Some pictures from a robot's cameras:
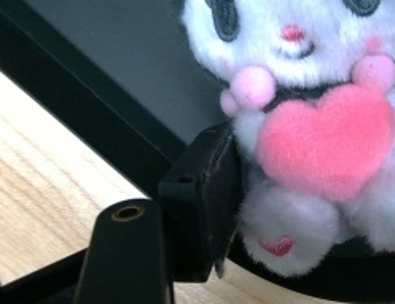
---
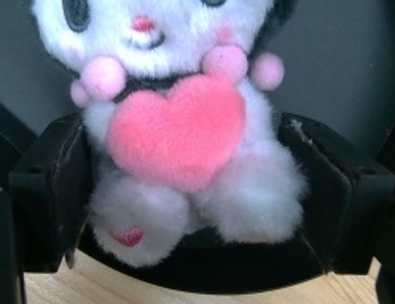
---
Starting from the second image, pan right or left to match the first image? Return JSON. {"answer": "left"}
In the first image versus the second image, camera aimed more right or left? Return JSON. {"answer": "left"}
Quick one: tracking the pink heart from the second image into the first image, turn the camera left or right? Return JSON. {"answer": "right"}
